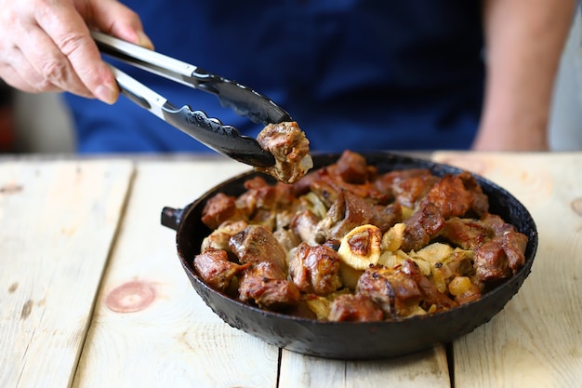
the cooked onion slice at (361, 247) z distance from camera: 84 cm
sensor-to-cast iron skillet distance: 79 cm
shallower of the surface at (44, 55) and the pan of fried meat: the pan of fried meat
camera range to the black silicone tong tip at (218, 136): 85 cm
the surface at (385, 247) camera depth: 87 cm
